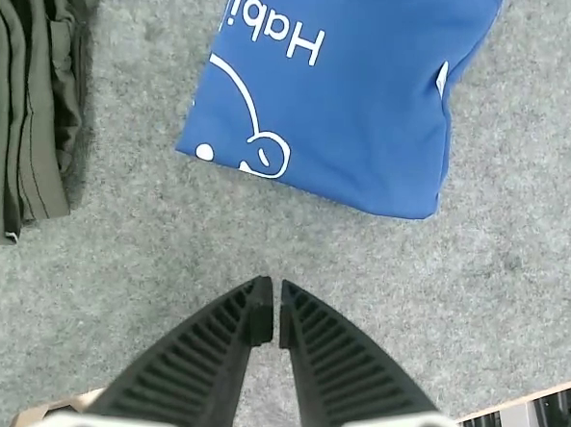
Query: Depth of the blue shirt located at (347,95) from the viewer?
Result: 245 millimeters.
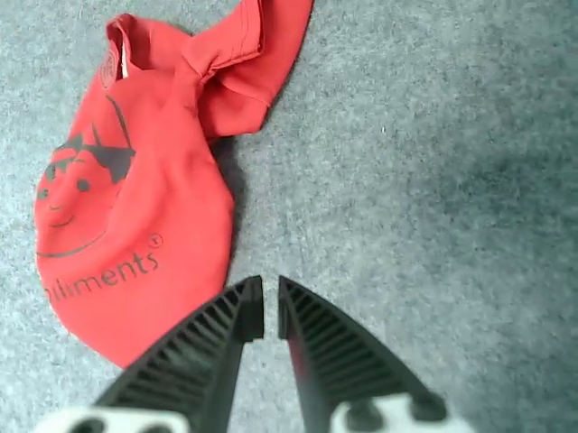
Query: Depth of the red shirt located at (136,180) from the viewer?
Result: 278 millimeters.
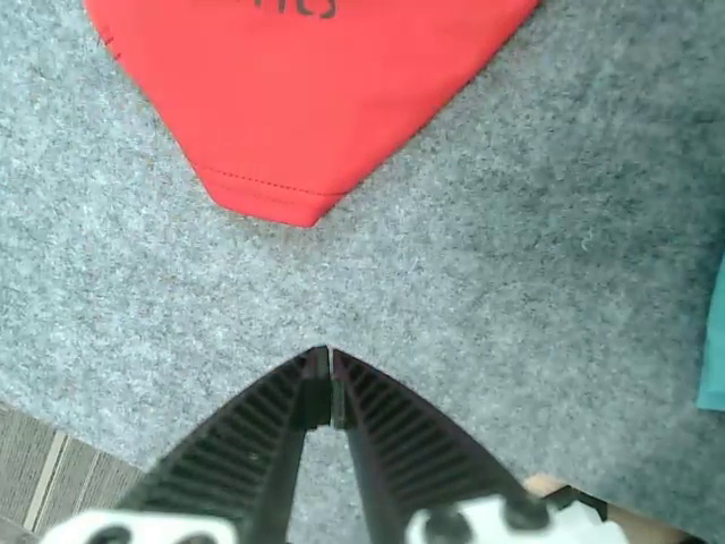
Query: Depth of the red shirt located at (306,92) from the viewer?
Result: 189 millimeters.
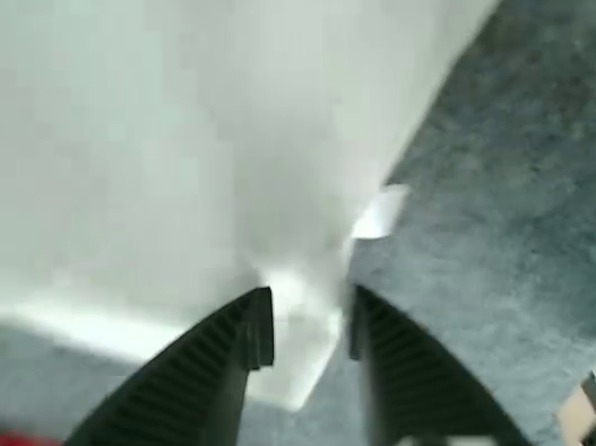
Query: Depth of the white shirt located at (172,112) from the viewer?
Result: 114 millimeters.
